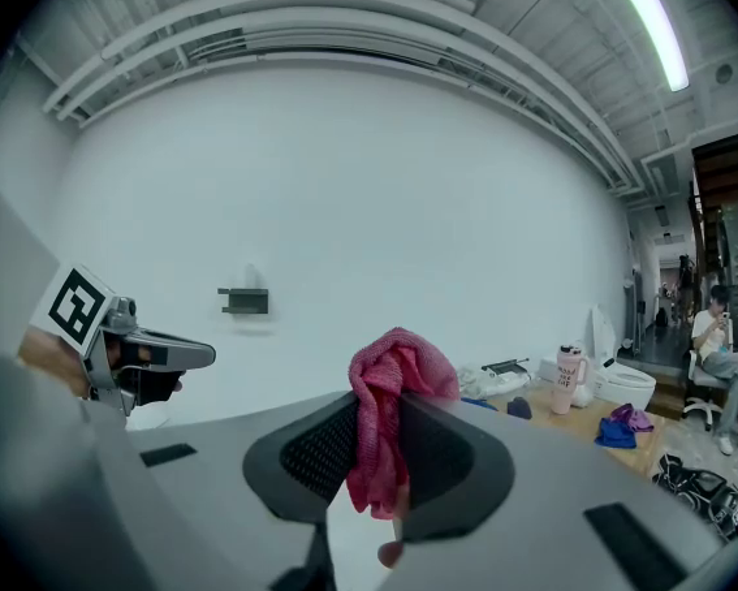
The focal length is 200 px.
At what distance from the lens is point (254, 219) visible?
28.27 inches

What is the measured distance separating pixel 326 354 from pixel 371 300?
28.6cm

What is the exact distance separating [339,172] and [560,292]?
1.54 meters

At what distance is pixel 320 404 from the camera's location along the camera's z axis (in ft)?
0.29

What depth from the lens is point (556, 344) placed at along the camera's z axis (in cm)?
98.7

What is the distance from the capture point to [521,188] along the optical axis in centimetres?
95.4

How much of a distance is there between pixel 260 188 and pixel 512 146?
156.1cm

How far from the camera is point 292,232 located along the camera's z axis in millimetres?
743

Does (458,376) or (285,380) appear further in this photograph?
(458,376)

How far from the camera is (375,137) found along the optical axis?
80.6 centimetres

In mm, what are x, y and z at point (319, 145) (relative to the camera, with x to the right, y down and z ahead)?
(-234, -682, 763)

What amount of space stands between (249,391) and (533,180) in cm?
202.9

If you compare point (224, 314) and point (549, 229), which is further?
point (549, 229)

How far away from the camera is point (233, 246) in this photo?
70.4 cm

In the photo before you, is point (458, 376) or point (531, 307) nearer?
point (458, 376)

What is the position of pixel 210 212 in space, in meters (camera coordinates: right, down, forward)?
(-0.679, -0.351, 0.685)

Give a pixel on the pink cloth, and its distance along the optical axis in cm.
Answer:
[388, 398], 9.2 cm

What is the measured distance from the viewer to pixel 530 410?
0.48 metres
